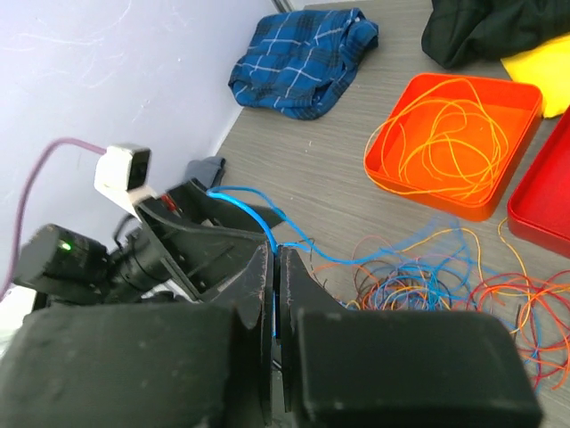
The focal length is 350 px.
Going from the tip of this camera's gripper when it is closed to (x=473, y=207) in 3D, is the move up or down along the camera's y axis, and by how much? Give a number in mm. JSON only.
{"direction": "up", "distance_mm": 26}

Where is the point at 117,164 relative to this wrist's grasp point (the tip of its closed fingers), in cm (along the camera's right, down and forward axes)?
(-15.4, -6.3, 17.2)

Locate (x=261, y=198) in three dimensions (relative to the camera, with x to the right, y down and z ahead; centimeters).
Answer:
(-4.9, -3.0, 68.9)

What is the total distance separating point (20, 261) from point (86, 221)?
1.466 ft

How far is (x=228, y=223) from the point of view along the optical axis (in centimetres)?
40.7

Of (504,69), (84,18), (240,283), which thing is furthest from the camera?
(84,18)

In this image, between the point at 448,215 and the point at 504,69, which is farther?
the point at 504,69

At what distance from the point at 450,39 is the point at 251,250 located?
1.544 ft

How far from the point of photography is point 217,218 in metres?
0.407

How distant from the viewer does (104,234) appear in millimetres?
766

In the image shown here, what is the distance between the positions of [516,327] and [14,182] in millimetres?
807

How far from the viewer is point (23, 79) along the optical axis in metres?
0.582

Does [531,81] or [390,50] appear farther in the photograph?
[390,50]

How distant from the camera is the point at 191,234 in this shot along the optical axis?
0.996ft

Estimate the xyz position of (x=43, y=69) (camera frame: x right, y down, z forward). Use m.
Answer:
(-0.420, -0.248, 0.597)

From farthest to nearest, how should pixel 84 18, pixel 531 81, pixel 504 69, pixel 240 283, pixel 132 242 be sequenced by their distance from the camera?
pixel 84 18 → pixel 504 69 → pixel 531 81 → pixel 132 242 → pixel 240 283

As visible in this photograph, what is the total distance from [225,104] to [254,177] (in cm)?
27.4

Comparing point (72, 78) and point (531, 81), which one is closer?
point (531, 81)

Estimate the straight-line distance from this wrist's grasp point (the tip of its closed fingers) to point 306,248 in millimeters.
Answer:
445

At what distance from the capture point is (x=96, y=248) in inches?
13.20

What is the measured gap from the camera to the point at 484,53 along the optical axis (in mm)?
511

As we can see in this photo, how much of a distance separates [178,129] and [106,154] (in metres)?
0.518

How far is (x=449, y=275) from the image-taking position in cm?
45.9

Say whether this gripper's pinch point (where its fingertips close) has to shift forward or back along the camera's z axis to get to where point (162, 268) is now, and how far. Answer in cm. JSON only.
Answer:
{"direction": "forward", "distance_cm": 19.9}

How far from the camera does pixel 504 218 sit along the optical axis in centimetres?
45.0

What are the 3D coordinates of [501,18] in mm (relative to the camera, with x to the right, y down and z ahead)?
(297, -269, 475)
